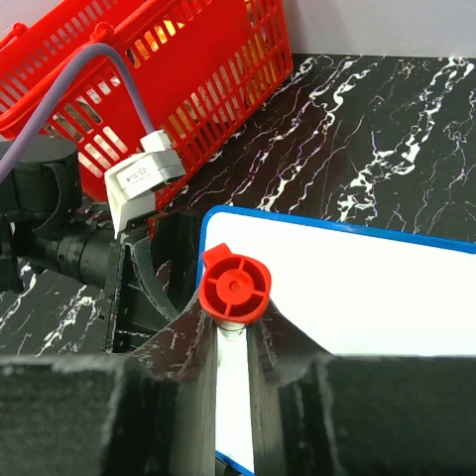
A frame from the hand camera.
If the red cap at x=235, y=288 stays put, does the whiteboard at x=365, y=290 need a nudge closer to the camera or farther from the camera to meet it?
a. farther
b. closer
b
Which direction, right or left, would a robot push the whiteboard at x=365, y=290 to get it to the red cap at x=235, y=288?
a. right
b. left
b
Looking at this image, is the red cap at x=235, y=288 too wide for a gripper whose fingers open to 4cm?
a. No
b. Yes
a
